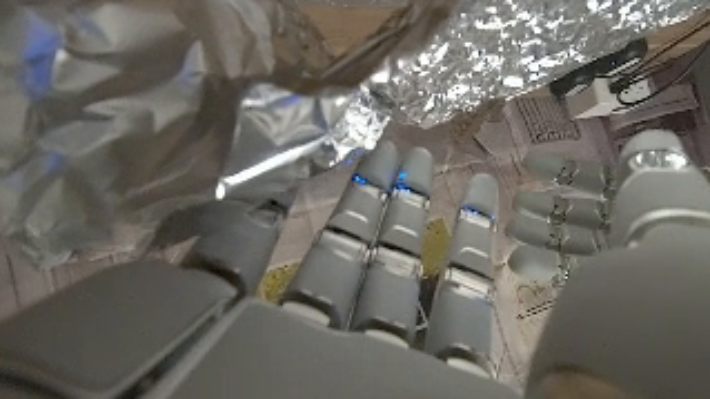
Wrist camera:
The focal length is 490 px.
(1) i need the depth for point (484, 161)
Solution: around 78.6 centimetres
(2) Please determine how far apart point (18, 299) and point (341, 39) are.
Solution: around 42.9 centimetres
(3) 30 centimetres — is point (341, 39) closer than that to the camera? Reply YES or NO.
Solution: NO
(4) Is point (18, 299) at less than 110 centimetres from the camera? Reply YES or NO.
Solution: YES
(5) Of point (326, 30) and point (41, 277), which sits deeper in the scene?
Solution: point (41, 277)
